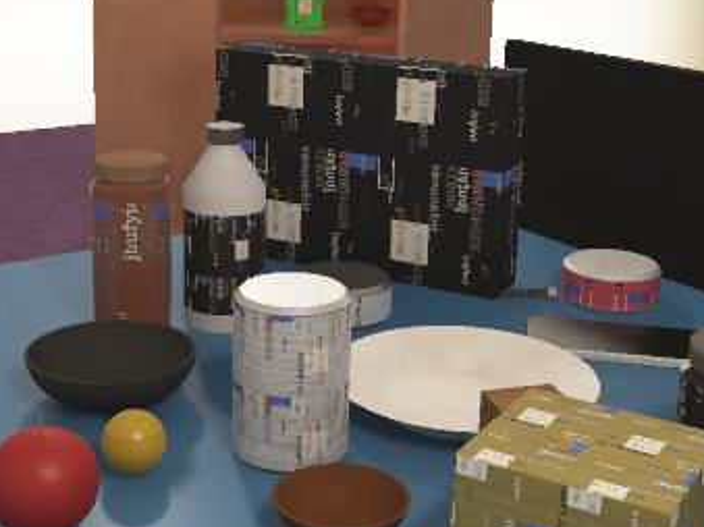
**Question:** What is the distance between the point at 495,140 and the bowl seen at 111,359, measured point to point?
**Answer:** approx. 37.6 centimetres

**Question:** Measure the straight-line distance from the box seen at 383,160 to the point at 314,482.
**Answer:** approx. 43.8 centimetres

**Question:** Find the distance between the box seen at 383,160 and the camera.
**Answer:** approx. 110.8 centimetres

**Question:** nearer the camera? the can seen at 291,370 or the point at 432,44
**Answer:** the can seen at 291,370

**Question:** Next, the distance between the point at 252,424 and the can seen at 291,370.
**Answer:** approx. 4.7 centimetres

